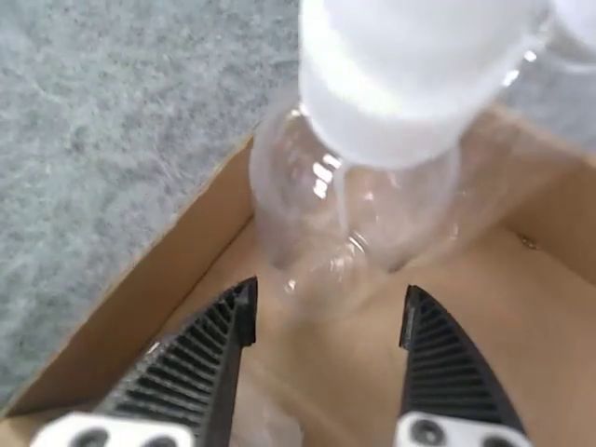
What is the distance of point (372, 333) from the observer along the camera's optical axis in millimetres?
179

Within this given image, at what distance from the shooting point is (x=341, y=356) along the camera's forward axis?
0.18 meters

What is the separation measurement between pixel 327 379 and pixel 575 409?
3.88 inches

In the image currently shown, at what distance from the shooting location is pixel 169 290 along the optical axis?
17.1cm

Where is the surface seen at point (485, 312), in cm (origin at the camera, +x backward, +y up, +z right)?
(-17.8, -3.7, 7.5)

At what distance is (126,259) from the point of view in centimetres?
18.8

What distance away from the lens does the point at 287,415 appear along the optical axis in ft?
0.55

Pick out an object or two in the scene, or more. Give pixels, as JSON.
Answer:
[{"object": "brown cardboard box", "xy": [140, 308]}]

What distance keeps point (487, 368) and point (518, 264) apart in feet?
0.36

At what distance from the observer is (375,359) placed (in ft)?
0.57

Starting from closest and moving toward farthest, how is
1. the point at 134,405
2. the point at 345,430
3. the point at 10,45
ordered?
1. the point at 134,405
2. the point at 345,430
3. the point at 10,45

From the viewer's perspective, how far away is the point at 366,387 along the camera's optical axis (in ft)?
0.56

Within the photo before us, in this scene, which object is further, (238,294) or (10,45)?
(10,45)

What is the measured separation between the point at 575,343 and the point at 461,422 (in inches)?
5.09

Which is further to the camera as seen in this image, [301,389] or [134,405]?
[301,389]

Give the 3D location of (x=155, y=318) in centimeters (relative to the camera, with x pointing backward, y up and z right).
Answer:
(-17.5, -3.9, -6.3)

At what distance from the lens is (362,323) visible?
0.18 m
